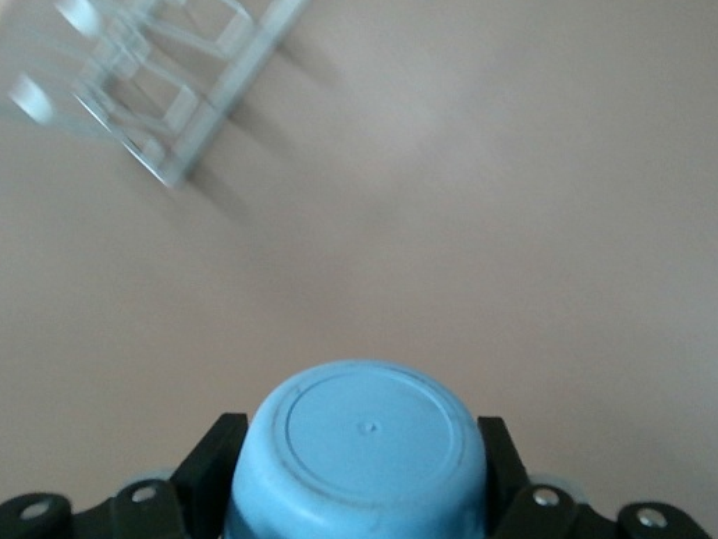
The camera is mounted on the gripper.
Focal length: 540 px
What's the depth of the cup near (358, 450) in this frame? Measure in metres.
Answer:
0.138 m
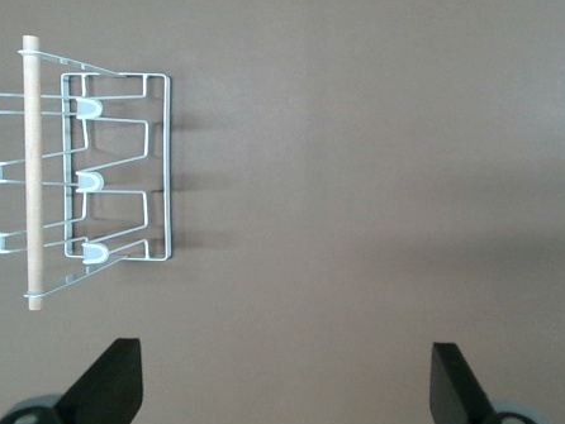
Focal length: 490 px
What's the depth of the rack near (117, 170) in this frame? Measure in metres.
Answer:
0.621 m
